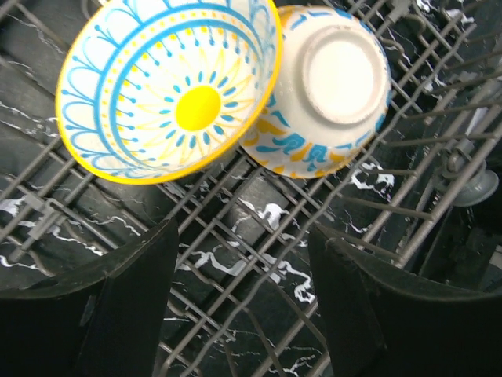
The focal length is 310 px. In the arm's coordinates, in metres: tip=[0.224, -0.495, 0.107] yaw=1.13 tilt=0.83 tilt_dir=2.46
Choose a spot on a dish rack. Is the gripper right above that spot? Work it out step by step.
Dish rack: pixel (249, 215)
Going straight down, the gripper lands at: (215, 208)
Gap right in the picture: about 0.026 m
Gap up in the picture: about -0.006 m
Picture right, in the arm's axes = (cos(yaw), sin(yaw)) = (cos(1.13), sin(1.13)) = (0.427, 0.904)
Picture up, in the arm's axes = (-sin(yaw), cos(yaw)) = (-0.904, 0.427)
Move = gap right * picture right + gap up * picture up = 0.026 * (0.427, 0.904) + (-0.006) * (-0.904, 0.427) = (0.017, 0.021) m
Goal = tip + move = (0.224, -0.495) + (0.017, 0.021) = (0.241, -0.474) m
Length of the move = sqrt(0.017^2 + 0.021^2) = 0.027 m
Lined up (within 0.02 m)? 0.027 >= 0.02, so no
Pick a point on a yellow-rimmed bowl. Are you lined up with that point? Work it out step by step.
Yellow-rimmed bowl: pixel (166, 80)
Going straight down, the gripper lands at: (215, 208)
Gap right in the picture: about -0.036 m
Gap up in the picture: about 0.085 m
Picture right, in the arm's axes = (cos(yaw), sin(yaw)) = (cos(1.13), sin(1.13)) = (0.427, 0.904)
Picture up, in the arm's axes = (-sin(yaw), cos(yaw)) = (-0.904, 0.427)
Move = gap right * picture right + gap up * picture up = -0.036 * (0.427, 0.904) + 0.085 * (-0.904, 0.427) = (-0.092, 0.004) m
Goal = tip + move = (0.224, -0.495) + (-0.092, 0.004) = (0.132, -0.491) m
Length of the move = sqrt((-0.092)^2 + 0.004^2) = 0.092 m
Lined up (within 0.02 m)? 0.092 >= 0.02, so no
